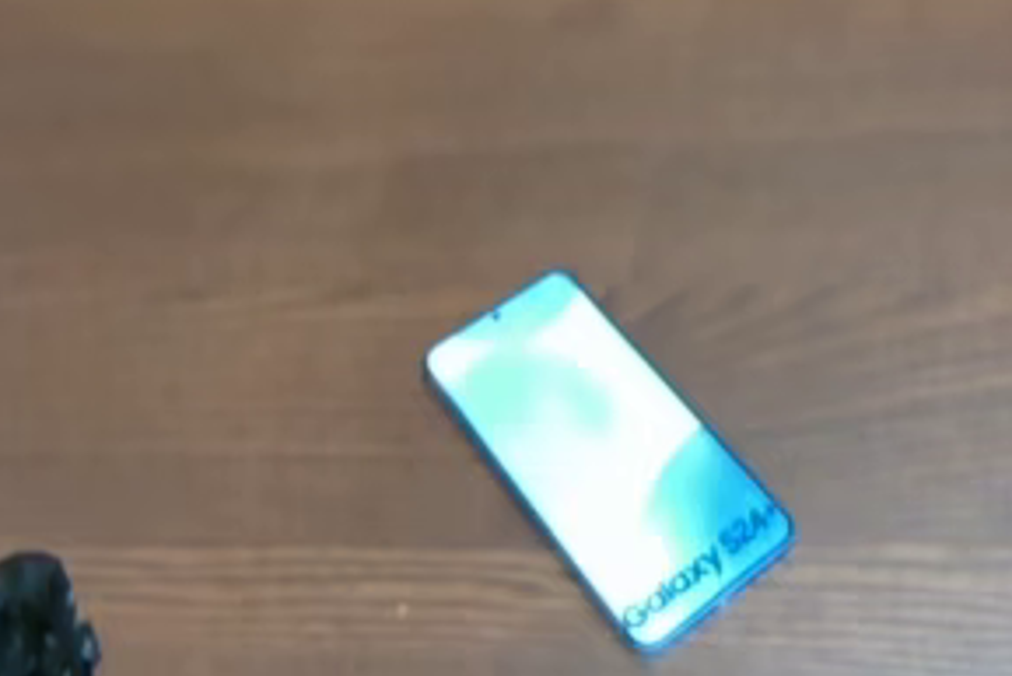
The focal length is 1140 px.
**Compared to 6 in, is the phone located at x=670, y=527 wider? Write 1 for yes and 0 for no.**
0

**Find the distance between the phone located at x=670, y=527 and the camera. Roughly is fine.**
42 cm

